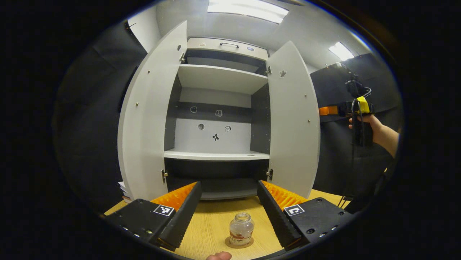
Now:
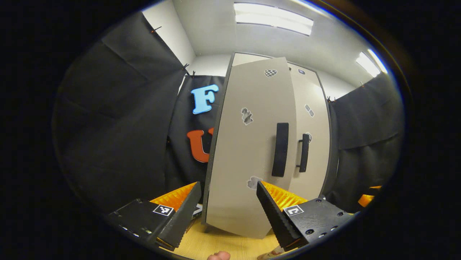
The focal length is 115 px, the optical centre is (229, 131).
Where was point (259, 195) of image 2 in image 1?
on the gripper
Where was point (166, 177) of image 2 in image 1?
hidden
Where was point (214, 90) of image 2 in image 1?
hidden
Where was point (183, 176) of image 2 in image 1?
hidden
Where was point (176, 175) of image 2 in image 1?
hidden
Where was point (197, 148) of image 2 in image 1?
hidden
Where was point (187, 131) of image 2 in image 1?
hidden
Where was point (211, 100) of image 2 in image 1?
hidden
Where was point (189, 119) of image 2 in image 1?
hidden
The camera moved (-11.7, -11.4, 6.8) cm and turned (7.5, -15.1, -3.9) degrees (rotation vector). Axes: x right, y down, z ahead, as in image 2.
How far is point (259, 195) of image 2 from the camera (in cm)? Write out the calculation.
Same point in image 1: it moves with the camera, so can't triangulate
Depth by eye ≈ 11.9 cm
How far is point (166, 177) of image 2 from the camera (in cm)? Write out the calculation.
Same point in image 1: hidden, so can't triangulate
Depth by eye ≈ 83.8 cm
